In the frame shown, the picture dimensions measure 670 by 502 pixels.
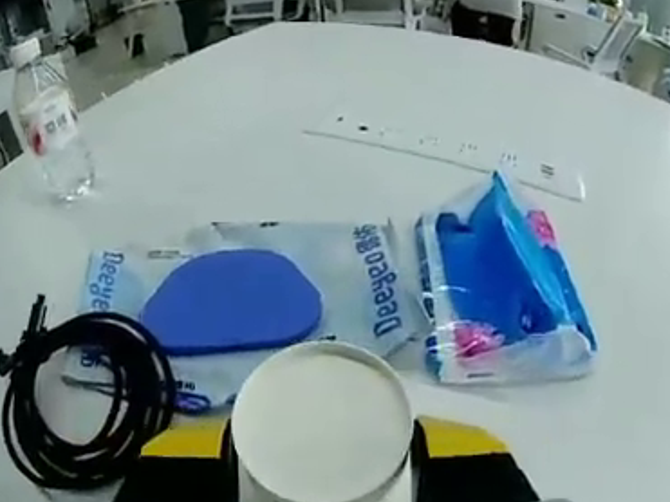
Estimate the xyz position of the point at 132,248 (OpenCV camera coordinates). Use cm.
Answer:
(-15.0, -0.3, 25.5)

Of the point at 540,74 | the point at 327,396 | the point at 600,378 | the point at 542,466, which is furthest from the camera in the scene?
the point at 540,74

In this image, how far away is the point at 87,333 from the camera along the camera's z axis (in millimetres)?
183

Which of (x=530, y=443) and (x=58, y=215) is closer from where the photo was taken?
(x=530, y=443)

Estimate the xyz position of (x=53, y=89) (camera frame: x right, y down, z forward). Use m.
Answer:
(-0.262, -0.155, 0.262)

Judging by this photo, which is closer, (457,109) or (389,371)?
(389,371)

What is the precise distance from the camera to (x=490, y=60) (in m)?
0.62

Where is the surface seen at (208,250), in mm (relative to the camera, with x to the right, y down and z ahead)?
(-85, -1, 247)

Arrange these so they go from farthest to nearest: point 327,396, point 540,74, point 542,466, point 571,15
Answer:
1. point 571,15
2. point 540,74
3. point 542,466
4. point 327,396

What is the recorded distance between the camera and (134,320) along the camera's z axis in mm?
193

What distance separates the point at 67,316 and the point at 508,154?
41.5 cm

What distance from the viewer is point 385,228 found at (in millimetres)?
253

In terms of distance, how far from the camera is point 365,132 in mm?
384

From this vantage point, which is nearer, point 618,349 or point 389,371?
point 389,371

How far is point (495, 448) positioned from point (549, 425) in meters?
0.11

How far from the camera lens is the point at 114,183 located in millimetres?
345

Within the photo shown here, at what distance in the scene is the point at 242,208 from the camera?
298 mm

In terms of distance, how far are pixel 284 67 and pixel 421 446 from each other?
0.61 metres

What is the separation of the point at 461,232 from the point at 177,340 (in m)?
0.19

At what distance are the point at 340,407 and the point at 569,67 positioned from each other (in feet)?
2.85

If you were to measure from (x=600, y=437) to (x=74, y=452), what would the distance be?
10.90 inches

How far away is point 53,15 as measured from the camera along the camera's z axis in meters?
3.43

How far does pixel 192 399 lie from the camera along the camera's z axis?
176mm
